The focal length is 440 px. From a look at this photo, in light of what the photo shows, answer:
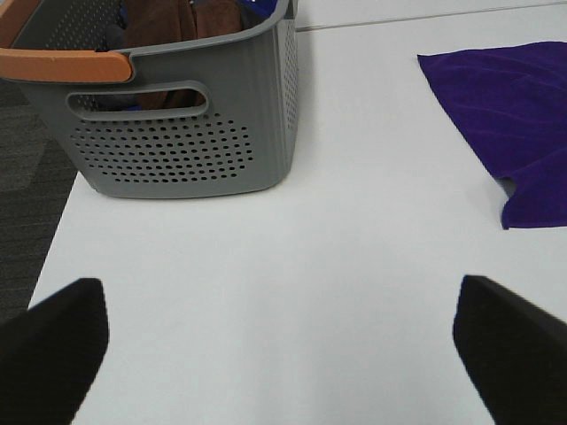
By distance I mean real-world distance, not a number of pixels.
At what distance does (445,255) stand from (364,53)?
0.350 m

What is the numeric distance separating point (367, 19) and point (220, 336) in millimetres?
545

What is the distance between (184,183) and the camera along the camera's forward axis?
0.463 meters

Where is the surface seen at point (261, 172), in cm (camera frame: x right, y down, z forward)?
(-2.1, -2.2, 45.7)

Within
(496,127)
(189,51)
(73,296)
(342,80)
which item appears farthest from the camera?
(342,80)

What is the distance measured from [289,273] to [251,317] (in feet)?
0.180

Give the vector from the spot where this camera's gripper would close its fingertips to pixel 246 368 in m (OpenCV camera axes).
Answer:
(-0.029, 0.112, 0.240)

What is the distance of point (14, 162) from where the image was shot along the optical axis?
1.625m

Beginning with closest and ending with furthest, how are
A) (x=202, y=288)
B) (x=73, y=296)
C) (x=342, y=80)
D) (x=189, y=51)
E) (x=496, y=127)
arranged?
(x=73, y=296) < (x=189, y=51) < (x=202, y=288) < (x=496, y=127) < (x=342, y=80)

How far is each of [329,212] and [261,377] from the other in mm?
177

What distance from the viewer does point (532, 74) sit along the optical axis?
1.777 ft

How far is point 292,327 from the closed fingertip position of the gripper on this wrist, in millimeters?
272

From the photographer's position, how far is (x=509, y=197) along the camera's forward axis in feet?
1.457

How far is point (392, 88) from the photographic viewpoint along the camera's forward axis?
0.579 m

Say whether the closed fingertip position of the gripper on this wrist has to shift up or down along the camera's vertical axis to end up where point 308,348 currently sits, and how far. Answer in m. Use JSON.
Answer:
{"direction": "down", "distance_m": 0.098}

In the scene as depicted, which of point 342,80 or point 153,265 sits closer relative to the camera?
point 153,265

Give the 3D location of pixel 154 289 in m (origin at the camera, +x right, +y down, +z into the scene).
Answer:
(-0.122, 0.092, 0.420)

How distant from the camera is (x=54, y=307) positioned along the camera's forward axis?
0.097 metres

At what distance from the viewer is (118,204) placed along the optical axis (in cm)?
49.6

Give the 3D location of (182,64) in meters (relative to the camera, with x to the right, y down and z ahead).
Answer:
(-0.078, -0.102, 0.347)

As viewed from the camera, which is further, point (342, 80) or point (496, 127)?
point (342, 80)

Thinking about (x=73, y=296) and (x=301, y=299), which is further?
(x=301, y=299)

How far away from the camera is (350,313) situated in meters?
0.381

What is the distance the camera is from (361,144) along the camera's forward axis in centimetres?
51.7

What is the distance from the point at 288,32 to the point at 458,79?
25.6 cm

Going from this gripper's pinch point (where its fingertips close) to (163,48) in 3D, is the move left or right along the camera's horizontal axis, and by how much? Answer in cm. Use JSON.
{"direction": "left", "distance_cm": 9.0}

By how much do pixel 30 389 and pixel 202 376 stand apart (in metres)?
0.296
